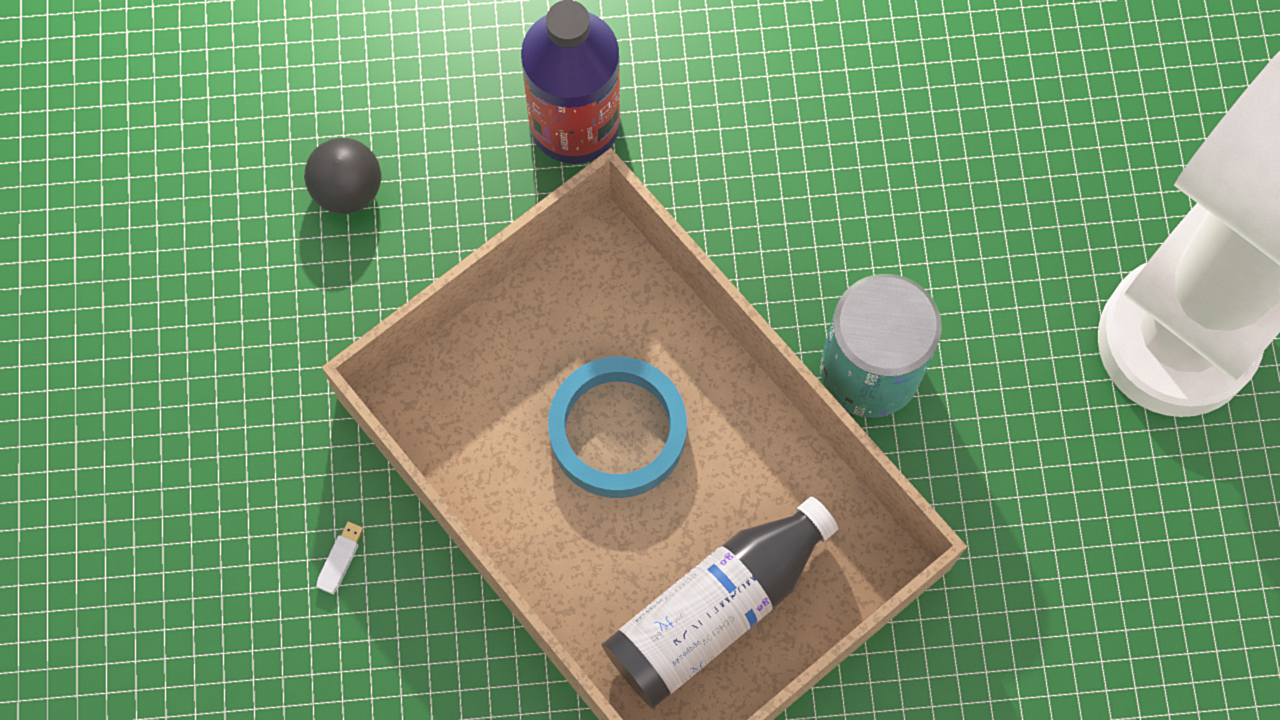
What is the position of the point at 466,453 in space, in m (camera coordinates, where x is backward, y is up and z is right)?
(-1.438, -0.068, -0.125)

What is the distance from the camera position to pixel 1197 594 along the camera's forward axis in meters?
1.41

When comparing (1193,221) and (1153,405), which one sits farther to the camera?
(1153,405)

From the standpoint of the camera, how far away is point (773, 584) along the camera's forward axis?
135.8 centimetres

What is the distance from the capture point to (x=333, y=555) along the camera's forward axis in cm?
140.9

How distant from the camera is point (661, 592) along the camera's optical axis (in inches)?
55.41

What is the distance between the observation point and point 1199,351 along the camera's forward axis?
1.35m

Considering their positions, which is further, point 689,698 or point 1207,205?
point 689,698

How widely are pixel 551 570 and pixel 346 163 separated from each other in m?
0.33

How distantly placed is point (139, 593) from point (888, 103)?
665mm

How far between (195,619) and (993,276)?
2.076 ft

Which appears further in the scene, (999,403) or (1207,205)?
(999,403)

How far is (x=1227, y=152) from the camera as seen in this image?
2.987 feet

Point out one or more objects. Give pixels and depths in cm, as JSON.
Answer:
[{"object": "bottle", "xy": [716, 602], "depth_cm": 134.8}]

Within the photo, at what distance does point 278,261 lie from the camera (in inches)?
58.49

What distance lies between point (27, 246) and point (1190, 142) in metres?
0.88

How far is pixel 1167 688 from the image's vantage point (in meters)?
1.39

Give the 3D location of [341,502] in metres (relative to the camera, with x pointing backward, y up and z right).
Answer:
(-1.430, -0.102, -0.215)
